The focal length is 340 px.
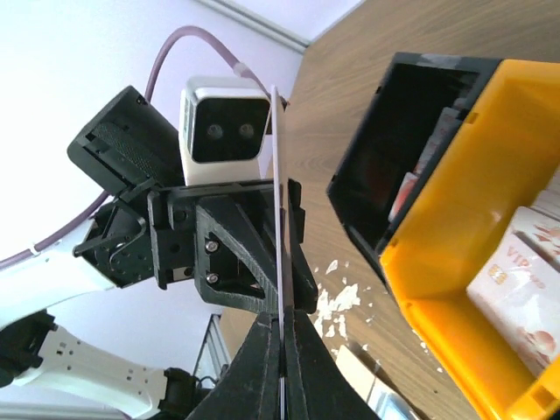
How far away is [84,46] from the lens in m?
0.710

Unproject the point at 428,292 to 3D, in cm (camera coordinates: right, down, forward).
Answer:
(10.6, 5.9, 24.6)

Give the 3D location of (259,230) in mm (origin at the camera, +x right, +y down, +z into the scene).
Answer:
(-12, 11, 192)

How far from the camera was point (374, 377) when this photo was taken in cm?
31.5

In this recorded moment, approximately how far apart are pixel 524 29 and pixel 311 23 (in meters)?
0.565

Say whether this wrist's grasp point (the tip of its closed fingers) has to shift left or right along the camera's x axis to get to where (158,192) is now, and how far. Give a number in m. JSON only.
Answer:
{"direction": "left", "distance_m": 0.071}

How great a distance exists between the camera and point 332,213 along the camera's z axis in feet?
1.565

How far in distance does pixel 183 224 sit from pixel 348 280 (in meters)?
0.254

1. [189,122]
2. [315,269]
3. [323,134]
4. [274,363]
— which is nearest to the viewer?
[274,363]

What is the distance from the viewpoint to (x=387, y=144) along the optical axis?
32.3 cm

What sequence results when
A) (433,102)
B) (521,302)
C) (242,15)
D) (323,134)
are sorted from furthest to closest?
(242,15), (323,134), (433,102), (521,302)

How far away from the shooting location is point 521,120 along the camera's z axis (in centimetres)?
19.6

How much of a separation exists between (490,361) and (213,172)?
0.198m

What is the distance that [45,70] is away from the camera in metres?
0.693

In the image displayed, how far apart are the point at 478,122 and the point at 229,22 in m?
0.762

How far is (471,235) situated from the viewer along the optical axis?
0.231 m

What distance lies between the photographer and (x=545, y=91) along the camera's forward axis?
17.4cm

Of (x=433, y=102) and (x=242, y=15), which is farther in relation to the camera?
(x=242, y=15)

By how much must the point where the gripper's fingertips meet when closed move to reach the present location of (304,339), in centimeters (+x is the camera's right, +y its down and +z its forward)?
(0.4, -0.6, -2.4)

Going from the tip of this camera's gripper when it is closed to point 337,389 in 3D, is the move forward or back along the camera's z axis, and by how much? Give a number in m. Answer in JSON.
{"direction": "back", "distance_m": 0.041}

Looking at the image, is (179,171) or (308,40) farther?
(308,40)

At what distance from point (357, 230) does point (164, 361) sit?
2.431ft

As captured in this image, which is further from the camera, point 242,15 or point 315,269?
point 242,15

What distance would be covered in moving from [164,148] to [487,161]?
218mm

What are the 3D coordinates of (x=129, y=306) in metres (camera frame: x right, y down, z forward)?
(-0.365, 0.228, 0.816)

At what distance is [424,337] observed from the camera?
23.7 cm

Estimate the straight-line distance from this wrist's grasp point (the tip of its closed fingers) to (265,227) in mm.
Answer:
101
